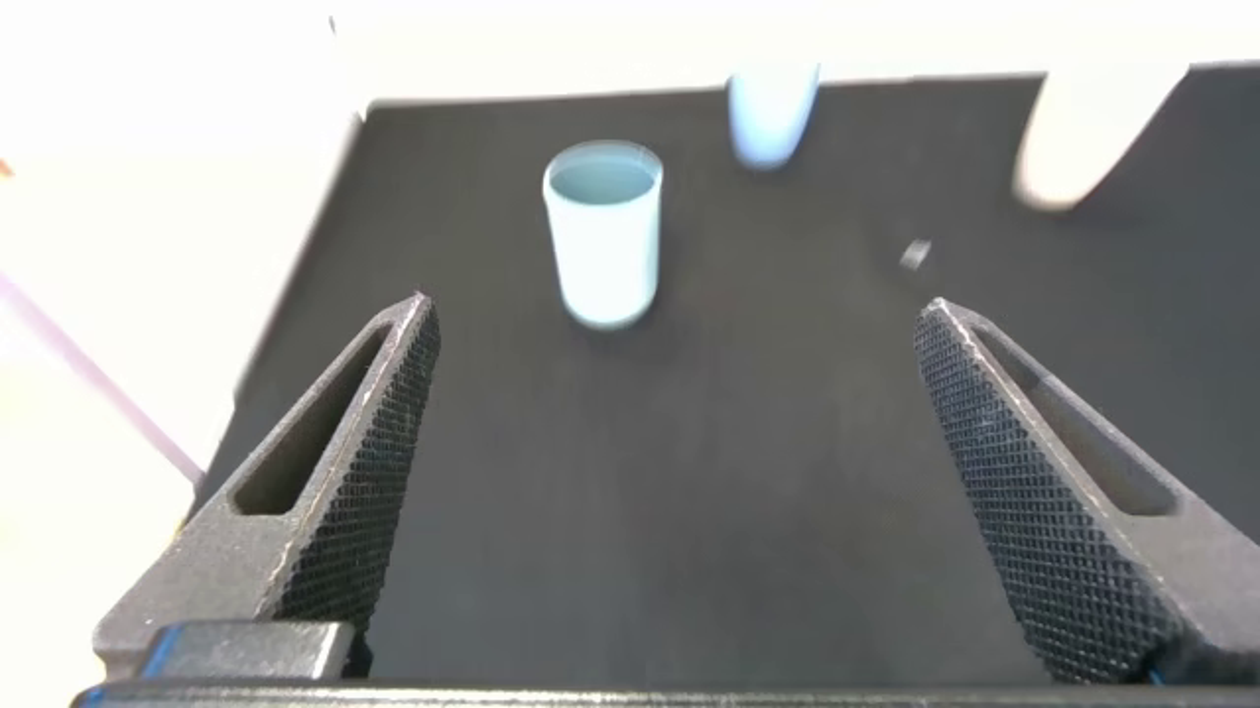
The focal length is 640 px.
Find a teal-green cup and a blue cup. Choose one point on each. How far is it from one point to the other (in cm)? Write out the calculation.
Teal-green cup: pixel (603, 233), depth ≈ 36.9 cm
Blue cup: pixel (774, 113), depth ≈ 52.4 cm
Gap across the image ≈ 18.9 cm
Depth gap = 52.4 - 36.9 = 15.5 cm
Straight-line distance = √(gap across the image² + depth gap²) = √(18.9² + 15.5²) = 24.4 cm
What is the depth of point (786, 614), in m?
0.302
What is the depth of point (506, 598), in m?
0.314
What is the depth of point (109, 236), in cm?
34.7
